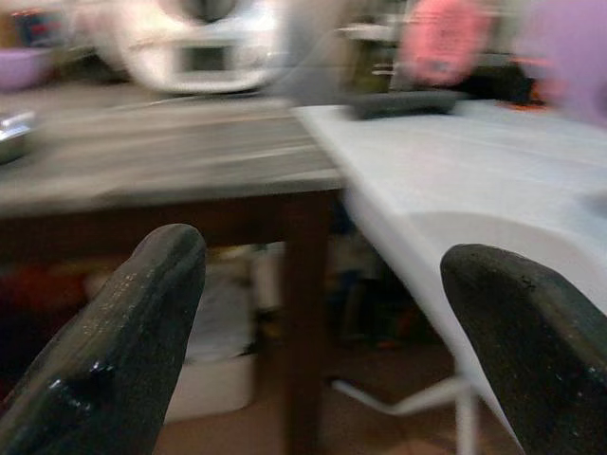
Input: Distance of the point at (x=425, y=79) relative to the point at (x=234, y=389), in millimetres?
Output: 786
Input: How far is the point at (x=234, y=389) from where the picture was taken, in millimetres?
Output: 904
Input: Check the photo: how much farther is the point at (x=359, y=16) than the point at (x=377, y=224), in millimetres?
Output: 472
